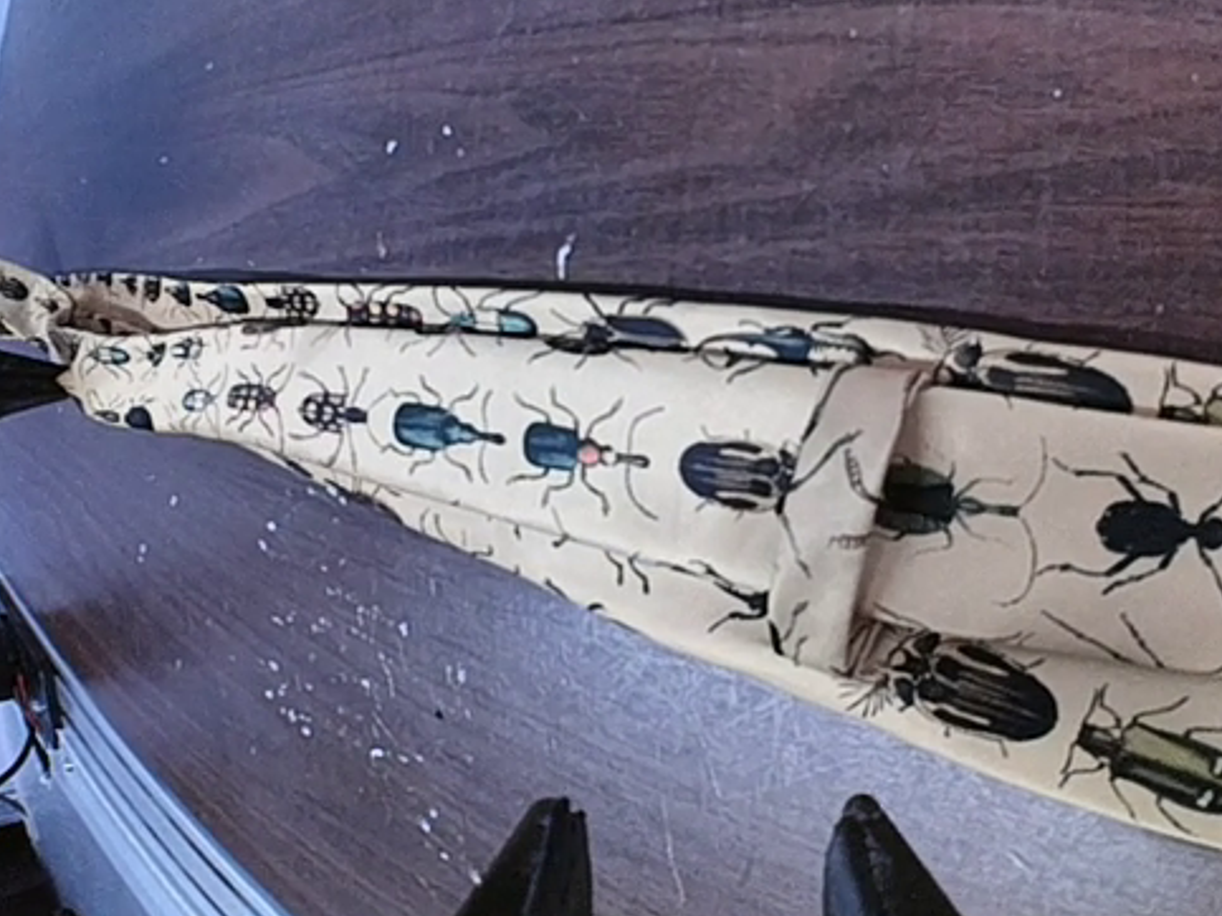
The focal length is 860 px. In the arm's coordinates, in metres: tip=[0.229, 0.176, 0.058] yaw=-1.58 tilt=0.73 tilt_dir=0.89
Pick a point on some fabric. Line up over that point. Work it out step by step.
Fabric: pixel (1170, 595)
Going straight down, the gripper lands at: (845, 732)
Offset right in the picture ≈ 0.047 m
Offset up in the picture ≈ 0.024 m
Picture right, in the arm's axes = (cos(yaw), sin(yaw)) = (cos(-1.58), sin(-1.58)) = (-0.009, -1.000)
Picture up, in the arm's axes = (-sin(yaw), cos(yaw)) = (1.000, -0.009)
Move = offset right × picture right + offset up × picture up = 0.047 × (-0.009, -1.000) + 0.024 × (1.000, -0.009) = (0.024, -0.047) m
Target = tip + move = (0.229, 0.176) + (0.024, -0.047) = (0.253, 0.129) m
Length of the move = √(0.024² + (-0.047)²) = 0.053 m
Lined up already (within 0.02 m)? 0.053 ≥ 0.02, so no
